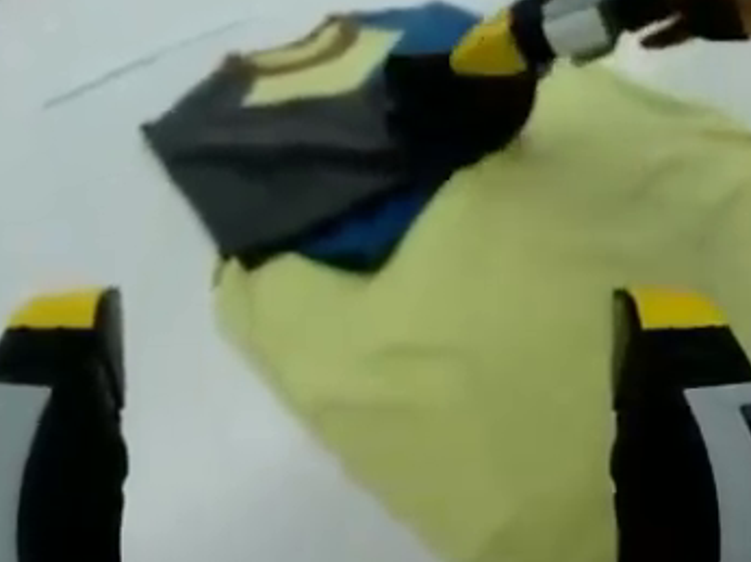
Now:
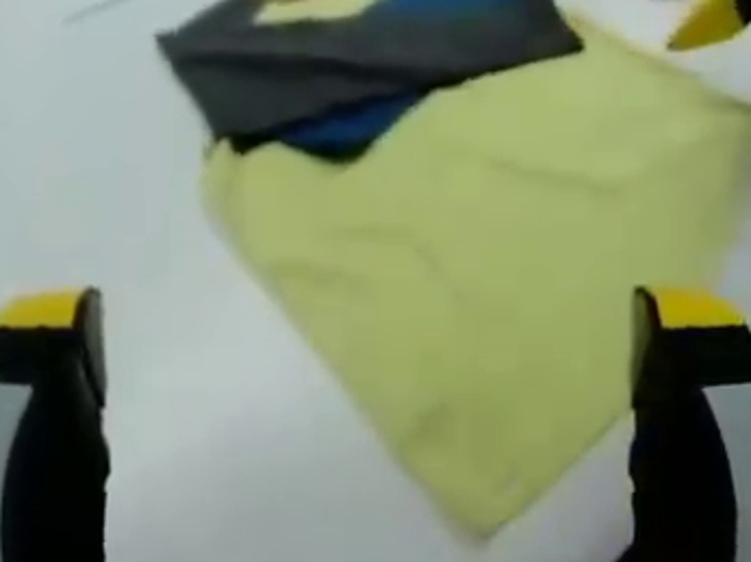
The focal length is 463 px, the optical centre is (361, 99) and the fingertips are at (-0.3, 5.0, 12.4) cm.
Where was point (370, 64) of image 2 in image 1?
[374, 147]
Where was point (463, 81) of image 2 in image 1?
[481, 157]
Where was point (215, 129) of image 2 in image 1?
[222, 245]
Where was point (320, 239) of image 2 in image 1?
[353, 367]
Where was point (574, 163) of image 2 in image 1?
[605, 238]
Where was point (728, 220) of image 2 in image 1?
out of view
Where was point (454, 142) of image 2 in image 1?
[480, 231]
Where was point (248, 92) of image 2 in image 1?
[249, 195]
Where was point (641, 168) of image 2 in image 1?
[670, 227]
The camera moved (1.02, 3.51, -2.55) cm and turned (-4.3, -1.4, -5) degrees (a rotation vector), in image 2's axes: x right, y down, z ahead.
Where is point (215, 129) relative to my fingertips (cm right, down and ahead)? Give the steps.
In image 1: (222, 245)
Lens distortion: too large to triangulate
Estimated depth ≈ 26.8 cm
Right of the camera ≈ -8.7 cm
Down from the camera ≈ 1.8 cm
From the fingertips = (right, down, depth) - fingertips = (-8.7, 1.8, 26.8) - (-0.3, 5.0, 12.4) = (-8.4, -3.2, 14.4) cm
Is that point where the fingertips would close? no
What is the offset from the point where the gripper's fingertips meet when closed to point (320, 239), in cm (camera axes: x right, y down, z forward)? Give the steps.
In image 1: (353, 367)
Lens distortion: too large to triangulate
Estimated depth ≈ 21.7 cm
Right of the camera ≈ -2.0 cm
Down from the camera ≈ 6.8 cm
From the fingertips = (right, down, depth) - fingertips = (-2.0, 6.8, 21.7) - (-0.3, 5.0, 12.4) = (-1.7, 1.8, 9.3) cm
Is that point where the fingertips would close? no
